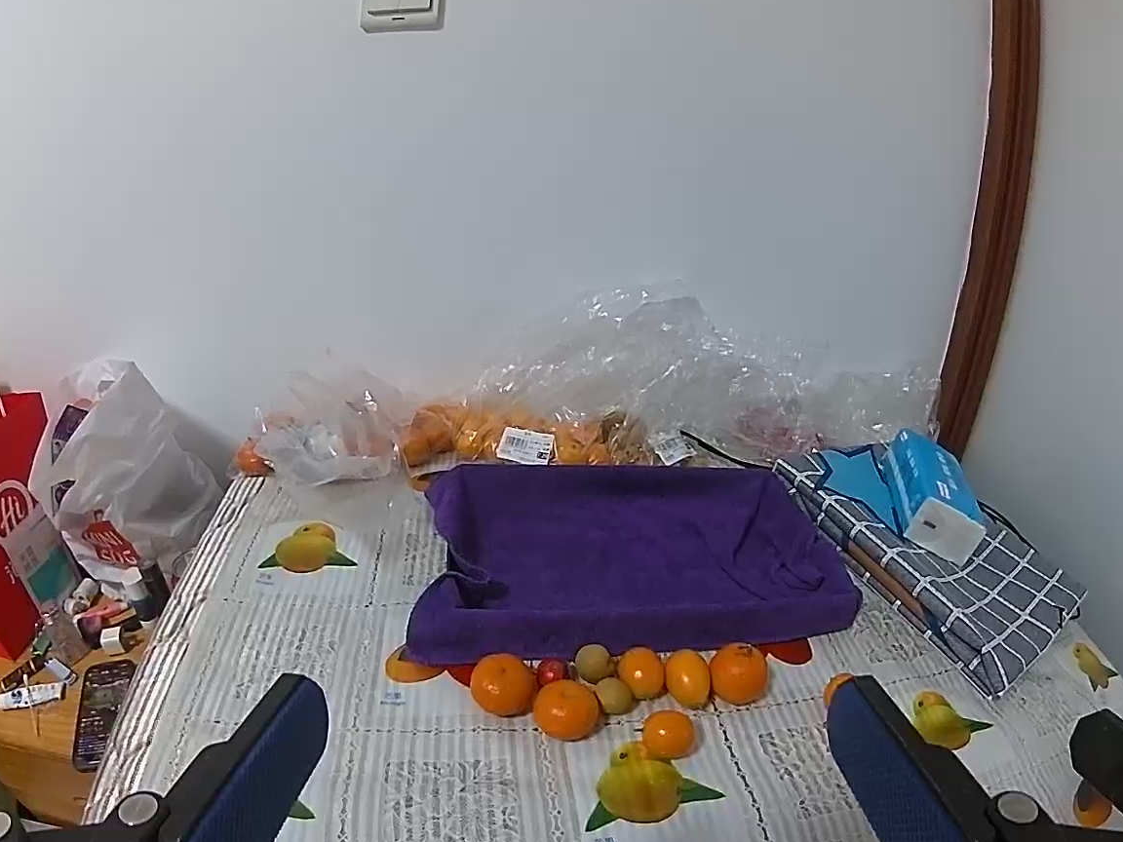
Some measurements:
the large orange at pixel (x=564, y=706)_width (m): 0.042
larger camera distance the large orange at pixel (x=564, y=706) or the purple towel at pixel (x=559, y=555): purple towel
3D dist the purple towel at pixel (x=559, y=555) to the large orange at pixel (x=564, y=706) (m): 0.180
